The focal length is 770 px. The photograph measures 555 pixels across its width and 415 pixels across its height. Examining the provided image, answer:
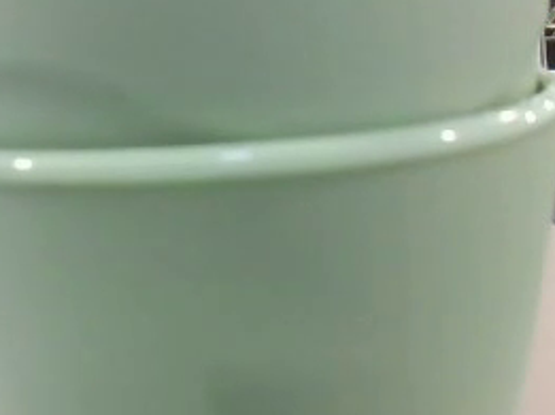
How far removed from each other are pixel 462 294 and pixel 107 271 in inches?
1.20

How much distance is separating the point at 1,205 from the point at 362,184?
0.094ft

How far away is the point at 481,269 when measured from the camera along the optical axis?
66mm

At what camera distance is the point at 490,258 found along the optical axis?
0.066m

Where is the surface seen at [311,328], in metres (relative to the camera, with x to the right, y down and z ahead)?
(0.003, 0.010, 0.062)

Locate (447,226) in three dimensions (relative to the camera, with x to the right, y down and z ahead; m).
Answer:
(0.014, 0.002, 0.062)

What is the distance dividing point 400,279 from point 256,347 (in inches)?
0.51

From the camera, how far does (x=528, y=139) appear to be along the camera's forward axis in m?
0.064

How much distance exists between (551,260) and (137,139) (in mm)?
808

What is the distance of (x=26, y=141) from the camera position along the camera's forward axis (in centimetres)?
5.9

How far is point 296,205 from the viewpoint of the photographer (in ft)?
0.188

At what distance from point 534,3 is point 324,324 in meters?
0.033

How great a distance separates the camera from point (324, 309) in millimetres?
61

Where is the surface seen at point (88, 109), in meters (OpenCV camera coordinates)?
(-0.014, -0.008, 0.057)

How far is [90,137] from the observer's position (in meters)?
0.058

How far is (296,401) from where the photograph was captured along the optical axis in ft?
0.212

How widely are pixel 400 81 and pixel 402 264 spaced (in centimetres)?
1.5

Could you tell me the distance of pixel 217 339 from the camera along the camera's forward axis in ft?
0.202
